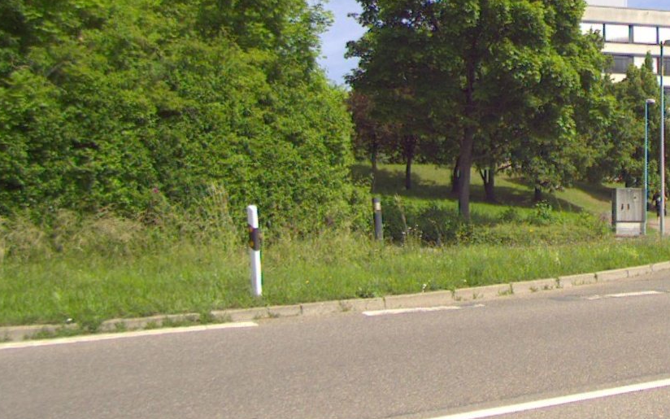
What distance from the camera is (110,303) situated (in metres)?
8.56

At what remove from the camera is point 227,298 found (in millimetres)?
8928

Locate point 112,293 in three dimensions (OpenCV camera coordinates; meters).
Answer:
(-2.18, 0.80, 8.76)

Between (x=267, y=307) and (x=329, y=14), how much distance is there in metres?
10.4

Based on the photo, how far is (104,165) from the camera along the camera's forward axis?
15.5m

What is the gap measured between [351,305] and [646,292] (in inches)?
144

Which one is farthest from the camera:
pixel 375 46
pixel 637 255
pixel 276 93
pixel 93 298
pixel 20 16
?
pixel 375 46

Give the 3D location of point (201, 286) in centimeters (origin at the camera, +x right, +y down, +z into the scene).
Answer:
(-140, 80, 922)

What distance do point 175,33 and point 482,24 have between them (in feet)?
26.8

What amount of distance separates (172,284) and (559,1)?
48.3ft

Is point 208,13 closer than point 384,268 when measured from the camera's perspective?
No

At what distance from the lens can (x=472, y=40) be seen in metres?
21.1

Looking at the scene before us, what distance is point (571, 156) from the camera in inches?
1590

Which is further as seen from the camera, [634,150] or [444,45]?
[634,150]

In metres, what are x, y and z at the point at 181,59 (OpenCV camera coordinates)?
(-2.89, -2.81, 16.32)

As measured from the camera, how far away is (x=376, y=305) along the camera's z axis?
8921 millimetres

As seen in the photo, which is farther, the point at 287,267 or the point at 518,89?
the point at 518,89

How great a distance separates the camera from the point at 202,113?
16195mm

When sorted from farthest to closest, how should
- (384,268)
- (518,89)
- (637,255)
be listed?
(518,89) > (637,255) > (384,268)

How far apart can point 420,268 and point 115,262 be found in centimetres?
383

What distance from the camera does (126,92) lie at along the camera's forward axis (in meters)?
15.6

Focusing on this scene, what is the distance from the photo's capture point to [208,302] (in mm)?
8778

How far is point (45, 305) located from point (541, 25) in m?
14.6
